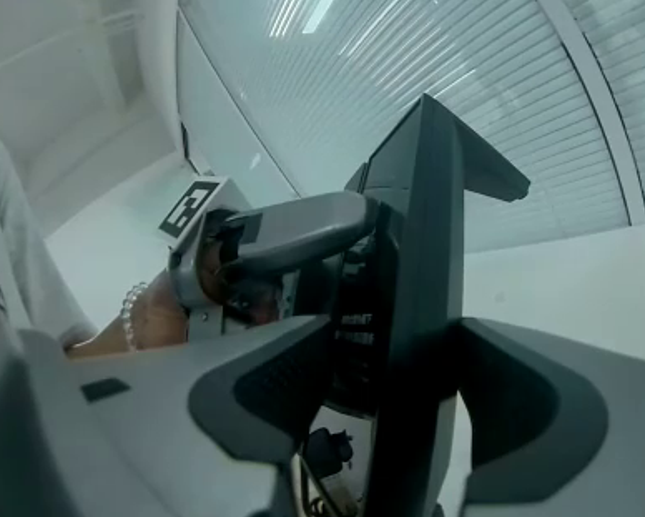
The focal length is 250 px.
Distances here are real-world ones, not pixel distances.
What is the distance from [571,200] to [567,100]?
20.7 cm

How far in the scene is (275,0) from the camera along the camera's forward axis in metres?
0.504

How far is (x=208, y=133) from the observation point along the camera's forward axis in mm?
1579

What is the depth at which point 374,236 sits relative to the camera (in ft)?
0.397

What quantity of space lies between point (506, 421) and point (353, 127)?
0.701 meters

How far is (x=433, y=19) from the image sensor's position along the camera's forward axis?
0.292 metres

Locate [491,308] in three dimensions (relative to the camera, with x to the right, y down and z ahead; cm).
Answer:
(33.0, 11.8, 43.9)

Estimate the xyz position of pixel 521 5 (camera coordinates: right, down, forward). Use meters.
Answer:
(0.277, -0.381, 0.175)

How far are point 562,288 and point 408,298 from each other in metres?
0.449

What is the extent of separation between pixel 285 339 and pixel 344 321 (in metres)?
0.044

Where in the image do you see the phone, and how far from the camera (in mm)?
(411, 281), 102 mm

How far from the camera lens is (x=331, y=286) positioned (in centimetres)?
14.8

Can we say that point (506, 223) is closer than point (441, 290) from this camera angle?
No

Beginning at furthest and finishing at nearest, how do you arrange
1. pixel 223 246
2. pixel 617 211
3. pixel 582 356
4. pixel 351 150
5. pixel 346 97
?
pixel 351 150
pixel 346 97
pixel 617 211
pixel 223 246
pixel 582 356

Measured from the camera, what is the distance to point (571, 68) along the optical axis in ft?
0.611

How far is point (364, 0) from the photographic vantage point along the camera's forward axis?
351 millimetres

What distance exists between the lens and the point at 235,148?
4.474 feet

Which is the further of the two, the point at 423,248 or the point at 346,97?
the point at 346,97
